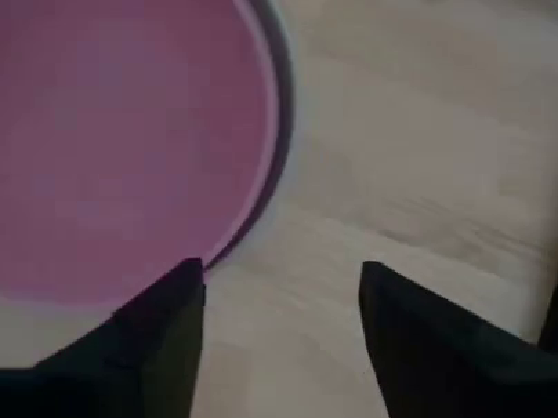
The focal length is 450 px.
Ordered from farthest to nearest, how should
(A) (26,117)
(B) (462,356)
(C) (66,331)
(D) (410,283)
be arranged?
1. (C) (66,331)
2. (A) (26,117)
3. (D) (410,283)
4. (B) (462,356)

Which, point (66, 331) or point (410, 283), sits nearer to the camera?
point (410, 283)

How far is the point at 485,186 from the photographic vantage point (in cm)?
28.4

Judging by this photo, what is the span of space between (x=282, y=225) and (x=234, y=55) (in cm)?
11.2

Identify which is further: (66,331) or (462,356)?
(66,331)

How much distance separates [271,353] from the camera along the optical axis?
26.5 cm

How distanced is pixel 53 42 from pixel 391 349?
18.8cm

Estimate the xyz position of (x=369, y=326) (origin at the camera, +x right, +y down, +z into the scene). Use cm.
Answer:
(1.9, 2.5, 9.6)

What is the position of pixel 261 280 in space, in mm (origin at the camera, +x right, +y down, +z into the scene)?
(-11, 42, 264)

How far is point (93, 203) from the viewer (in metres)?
0.19

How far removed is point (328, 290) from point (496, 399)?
215 millimetres

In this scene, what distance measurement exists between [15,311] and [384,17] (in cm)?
27.9

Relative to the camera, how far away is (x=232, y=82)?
0.18 meters

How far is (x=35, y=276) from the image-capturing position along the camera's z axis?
0.17 metres

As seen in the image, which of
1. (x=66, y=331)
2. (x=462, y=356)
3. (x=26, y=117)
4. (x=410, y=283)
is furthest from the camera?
(x=66, y=331)

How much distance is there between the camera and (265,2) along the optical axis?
262 millimetres

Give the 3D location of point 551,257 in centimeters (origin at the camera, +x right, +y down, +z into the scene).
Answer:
(16.7, 3.0, 29.1)

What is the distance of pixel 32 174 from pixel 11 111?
0.099 ft

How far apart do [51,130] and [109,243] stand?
0.06 metres

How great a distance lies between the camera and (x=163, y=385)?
70 mm

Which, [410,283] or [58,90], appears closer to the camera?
[410,283]

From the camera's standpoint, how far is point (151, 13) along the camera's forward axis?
18.7 cm

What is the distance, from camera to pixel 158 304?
0.257 feet
